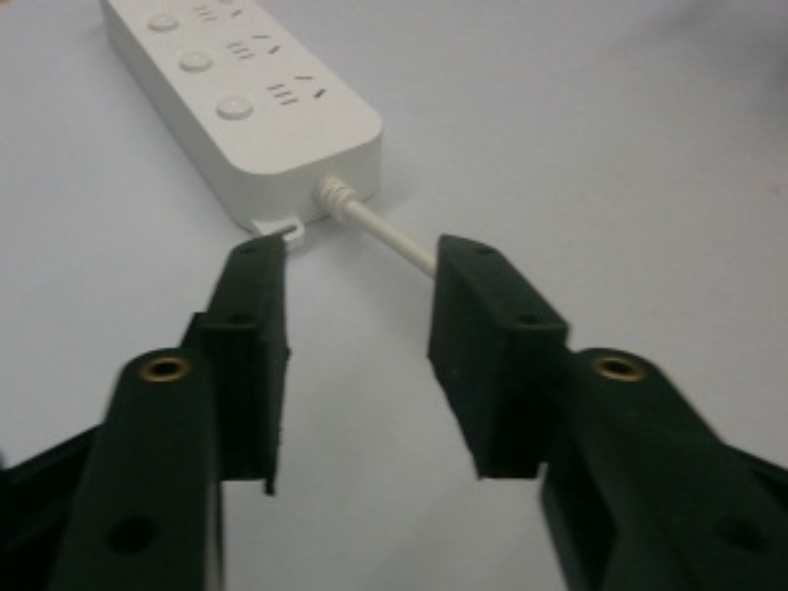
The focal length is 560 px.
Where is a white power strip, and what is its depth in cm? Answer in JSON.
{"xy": [275, 126], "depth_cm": 22.8}
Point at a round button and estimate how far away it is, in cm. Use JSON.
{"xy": [234, 108], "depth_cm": 23.1}
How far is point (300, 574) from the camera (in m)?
0.154
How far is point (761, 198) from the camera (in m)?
0.248
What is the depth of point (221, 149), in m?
0.219
